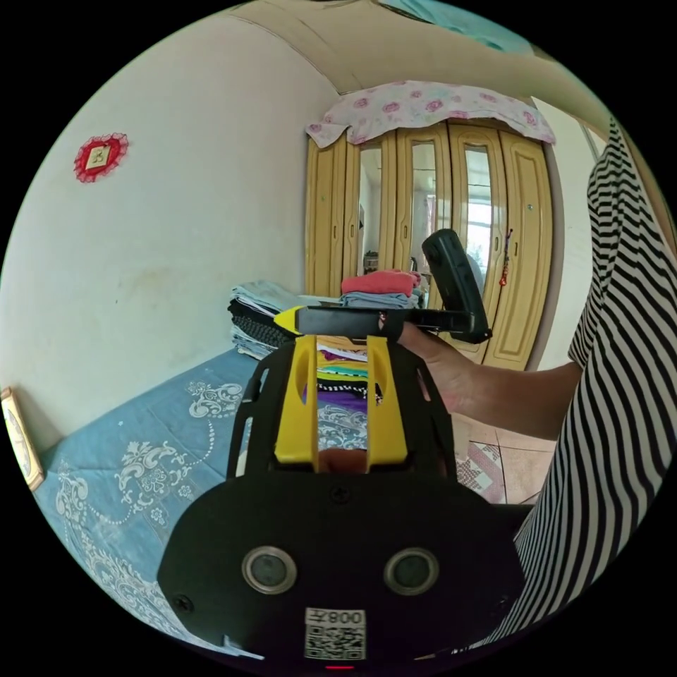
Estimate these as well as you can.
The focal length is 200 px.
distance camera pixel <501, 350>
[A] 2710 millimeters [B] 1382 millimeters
B
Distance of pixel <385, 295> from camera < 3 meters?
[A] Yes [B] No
A
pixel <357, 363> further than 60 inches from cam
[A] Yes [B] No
B
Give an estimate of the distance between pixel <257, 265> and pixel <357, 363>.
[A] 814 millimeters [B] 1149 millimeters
B
